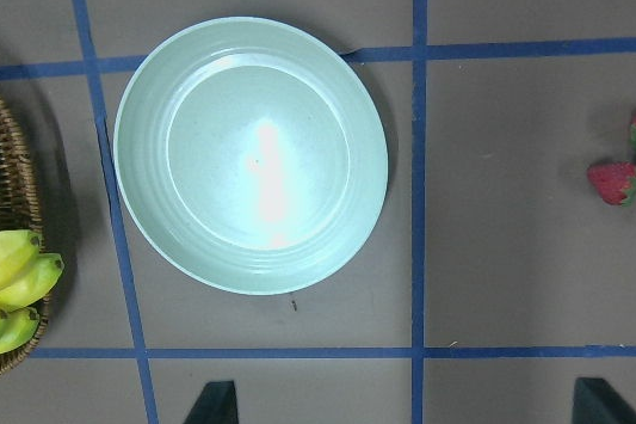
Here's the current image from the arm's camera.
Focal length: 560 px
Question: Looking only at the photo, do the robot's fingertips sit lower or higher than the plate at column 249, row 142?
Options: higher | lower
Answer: lower

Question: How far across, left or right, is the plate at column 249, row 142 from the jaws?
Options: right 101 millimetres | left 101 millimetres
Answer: left 101 millimetres

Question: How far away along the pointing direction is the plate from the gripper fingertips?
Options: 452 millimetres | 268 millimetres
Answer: 268 millimetres

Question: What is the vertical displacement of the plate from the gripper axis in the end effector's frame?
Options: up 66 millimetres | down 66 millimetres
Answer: up 66 millimetres

